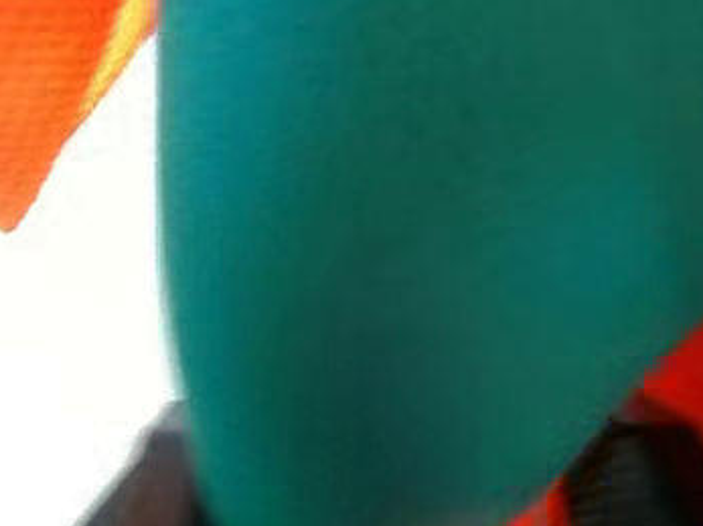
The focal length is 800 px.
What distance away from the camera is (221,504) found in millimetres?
67

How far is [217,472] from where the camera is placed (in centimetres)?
6.6

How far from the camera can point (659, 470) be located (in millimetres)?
71

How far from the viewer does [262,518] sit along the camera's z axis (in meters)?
0.066

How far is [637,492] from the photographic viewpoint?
7.1cm

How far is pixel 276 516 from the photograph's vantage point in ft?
0.215

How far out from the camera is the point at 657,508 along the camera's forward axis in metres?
0.069

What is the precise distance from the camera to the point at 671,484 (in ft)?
0.229
